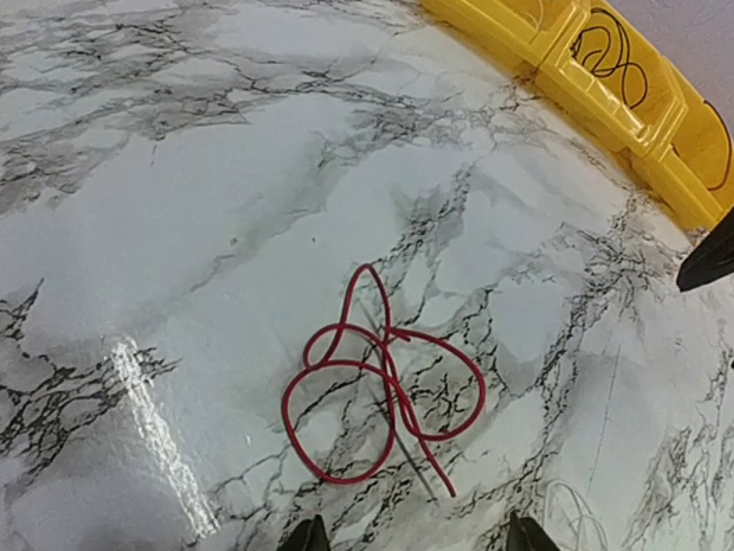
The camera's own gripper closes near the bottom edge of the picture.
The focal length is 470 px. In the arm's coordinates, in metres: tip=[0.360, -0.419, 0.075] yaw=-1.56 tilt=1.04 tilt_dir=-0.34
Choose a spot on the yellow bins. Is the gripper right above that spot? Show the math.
Yellow bins: at (467, 4)
Going straight down, the gripper lands at: (323, 539)
Gap right in the image ≈ 0.066 m
Gap up in the image ≈ 0.349 m
Image right, in the arm's axes = (cos(yaw), sin(yaw)) = (cos(-1.56), sin(-1.56)) = (0.011, -1.000)
Image up, in the arm's axes = (-sin(yaw), cos(yaw)) = (1.000, 0.011)
Move = gap right · image right + gap up · image up = 0.066 · (0.011, -1.000) + 0.349 · (1.000, 0.011) = (0.350, -0.062) m
Goal = tip + move = (0.360, -0.419) + (0.350, -0.062) = (0.710, -0.481) m
Distance to move = √(0.350² + (-0.062)²) = 0.355 m
Lined up (within 0.02 m)? 0.355 ≥ 0.02, so no
